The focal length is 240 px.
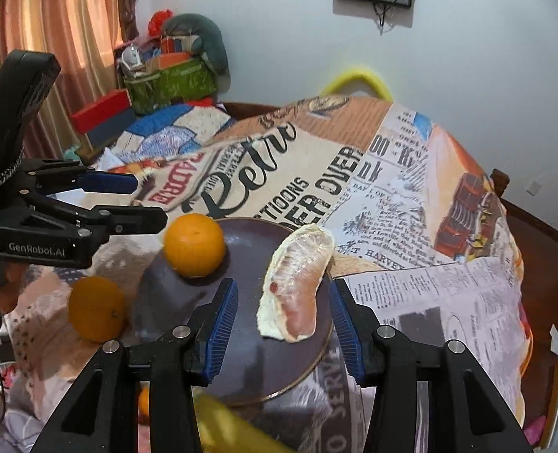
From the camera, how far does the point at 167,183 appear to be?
1.145ft

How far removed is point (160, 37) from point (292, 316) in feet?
6.244

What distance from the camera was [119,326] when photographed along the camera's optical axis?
186 millimetres

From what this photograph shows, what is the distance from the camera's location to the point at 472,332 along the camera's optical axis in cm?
18.6

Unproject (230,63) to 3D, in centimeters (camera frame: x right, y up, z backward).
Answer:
(-33.0, 109.5, -135.6)

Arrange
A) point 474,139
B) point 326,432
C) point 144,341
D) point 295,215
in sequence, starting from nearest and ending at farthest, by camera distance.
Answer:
point 326,432
point 144,341
point 295,215
point 474,139

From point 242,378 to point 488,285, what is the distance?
305mm

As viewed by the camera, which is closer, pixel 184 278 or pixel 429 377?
pixel 429 377

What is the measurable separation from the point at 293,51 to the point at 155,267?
140.9 cm

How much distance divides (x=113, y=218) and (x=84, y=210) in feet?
0.065

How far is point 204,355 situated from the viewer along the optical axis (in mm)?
69

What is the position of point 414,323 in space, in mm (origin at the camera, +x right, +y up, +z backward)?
(132, -95, -198)

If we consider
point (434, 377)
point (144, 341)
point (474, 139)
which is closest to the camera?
point (434, 377)

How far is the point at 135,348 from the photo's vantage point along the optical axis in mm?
69

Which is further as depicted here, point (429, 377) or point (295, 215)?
point (295, 215)

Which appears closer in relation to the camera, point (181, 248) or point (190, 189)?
point (181, 248)

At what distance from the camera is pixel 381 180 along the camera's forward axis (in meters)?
0.367

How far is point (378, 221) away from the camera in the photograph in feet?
1.002

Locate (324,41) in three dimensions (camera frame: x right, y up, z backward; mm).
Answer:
(244, 1000, -1033)

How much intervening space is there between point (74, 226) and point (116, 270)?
185mm

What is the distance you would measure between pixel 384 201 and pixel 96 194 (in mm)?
499

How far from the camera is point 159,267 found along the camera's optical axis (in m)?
0.238

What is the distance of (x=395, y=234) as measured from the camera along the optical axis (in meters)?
0.276
